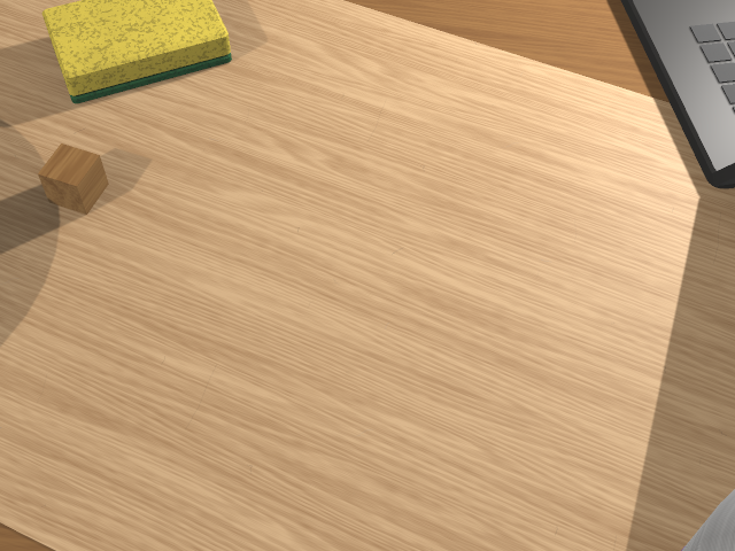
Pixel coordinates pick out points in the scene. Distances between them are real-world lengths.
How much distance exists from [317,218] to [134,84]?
0.16 metres

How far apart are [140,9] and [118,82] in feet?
0.18

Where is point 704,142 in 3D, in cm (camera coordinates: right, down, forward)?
(20.5, -8.0, 58.5)

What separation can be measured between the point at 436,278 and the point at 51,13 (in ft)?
1.02

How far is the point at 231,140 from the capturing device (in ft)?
1.96

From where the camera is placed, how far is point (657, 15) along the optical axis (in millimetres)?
652

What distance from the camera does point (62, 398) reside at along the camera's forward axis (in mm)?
493

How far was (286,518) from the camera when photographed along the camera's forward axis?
0.46 meters

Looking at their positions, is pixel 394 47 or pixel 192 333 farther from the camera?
pixel 394 47

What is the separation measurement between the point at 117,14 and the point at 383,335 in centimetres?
28.7

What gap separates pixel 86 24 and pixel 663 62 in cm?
37.3

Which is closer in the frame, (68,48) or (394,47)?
(68,48)

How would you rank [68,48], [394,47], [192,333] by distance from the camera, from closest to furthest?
[192,333]
[68,48]
[394,47]

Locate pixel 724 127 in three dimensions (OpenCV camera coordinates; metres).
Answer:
(0.219, -0.091, 0.592)

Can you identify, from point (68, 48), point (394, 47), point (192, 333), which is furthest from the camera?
point (394, 47)

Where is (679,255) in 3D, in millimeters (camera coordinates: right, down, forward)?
(178, -11, 550)

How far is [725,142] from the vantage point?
585 millimetres

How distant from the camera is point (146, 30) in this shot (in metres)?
0.62

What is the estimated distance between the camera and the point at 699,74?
0.62 meters

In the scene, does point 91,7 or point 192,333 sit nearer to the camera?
point 192,333

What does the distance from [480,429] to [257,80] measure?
281 mm

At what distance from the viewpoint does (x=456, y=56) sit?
0.64 meters

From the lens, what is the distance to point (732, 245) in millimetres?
555
